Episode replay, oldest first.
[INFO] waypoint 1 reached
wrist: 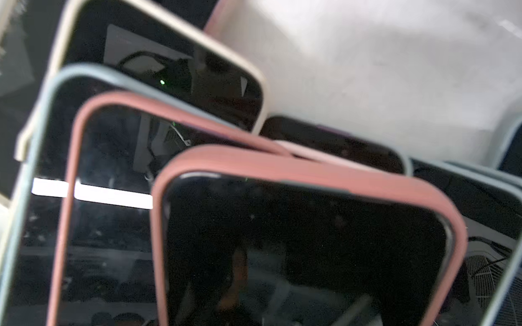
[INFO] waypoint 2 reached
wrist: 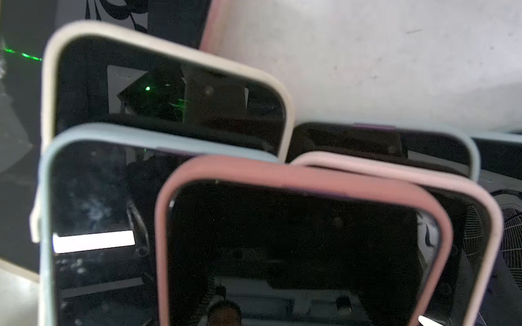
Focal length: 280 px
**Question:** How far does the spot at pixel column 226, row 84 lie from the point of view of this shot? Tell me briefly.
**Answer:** That's 8.9 cm.

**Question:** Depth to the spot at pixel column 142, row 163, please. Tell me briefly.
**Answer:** 8.1 cm from the camera.

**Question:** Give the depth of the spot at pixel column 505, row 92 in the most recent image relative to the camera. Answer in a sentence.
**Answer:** The camera is 10.1 cm from the spot at pixel column 505, row 92 in the most recent image.

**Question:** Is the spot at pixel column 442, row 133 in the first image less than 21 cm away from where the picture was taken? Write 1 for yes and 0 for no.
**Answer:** 1

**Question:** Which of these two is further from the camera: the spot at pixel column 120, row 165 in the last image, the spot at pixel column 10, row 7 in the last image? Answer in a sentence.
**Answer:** The more distant is the spot at pixel column 10, row 7 in the last image.

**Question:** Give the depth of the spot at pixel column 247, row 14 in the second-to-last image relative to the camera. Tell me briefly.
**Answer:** About 12.0 cm from the camera.

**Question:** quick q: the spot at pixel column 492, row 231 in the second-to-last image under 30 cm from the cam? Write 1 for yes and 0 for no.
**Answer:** 1

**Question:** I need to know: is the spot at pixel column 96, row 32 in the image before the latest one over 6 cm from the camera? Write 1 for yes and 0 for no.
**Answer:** 1

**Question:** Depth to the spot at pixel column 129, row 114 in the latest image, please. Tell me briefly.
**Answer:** Estimated at 8.9 cm.

